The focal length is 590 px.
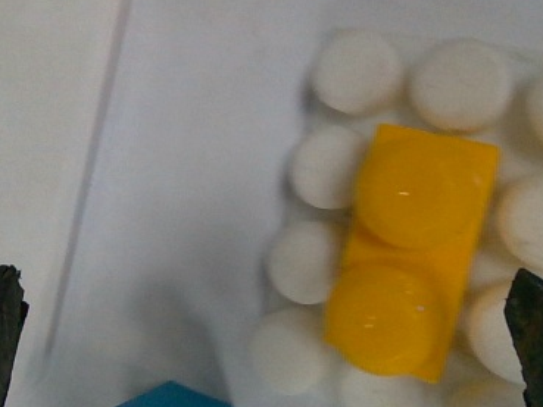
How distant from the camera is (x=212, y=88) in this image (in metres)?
0.234

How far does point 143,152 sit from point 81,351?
0.313 ft

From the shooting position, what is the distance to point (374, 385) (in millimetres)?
184

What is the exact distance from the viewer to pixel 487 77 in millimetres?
175

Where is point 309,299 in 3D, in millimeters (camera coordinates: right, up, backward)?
(12, -32, -201)

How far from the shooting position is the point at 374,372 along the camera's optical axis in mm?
157

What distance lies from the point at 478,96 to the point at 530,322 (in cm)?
9.3

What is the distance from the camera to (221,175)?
0.232m

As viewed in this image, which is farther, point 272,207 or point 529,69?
point 272,207

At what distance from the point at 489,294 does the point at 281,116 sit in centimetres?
9.4

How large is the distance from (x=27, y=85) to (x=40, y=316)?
0.346 feet

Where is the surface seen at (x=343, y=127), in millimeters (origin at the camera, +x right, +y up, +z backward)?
(23, 25, -195)

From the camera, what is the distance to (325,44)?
21.3 cm

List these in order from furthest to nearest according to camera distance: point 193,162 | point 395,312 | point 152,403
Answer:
point 193,162 → point 152,403 → point 395,312

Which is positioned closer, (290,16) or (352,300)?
(352,300)

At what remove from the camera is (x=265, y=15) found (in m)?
0.224

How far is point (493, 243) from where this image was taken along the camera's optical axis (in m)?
0.175
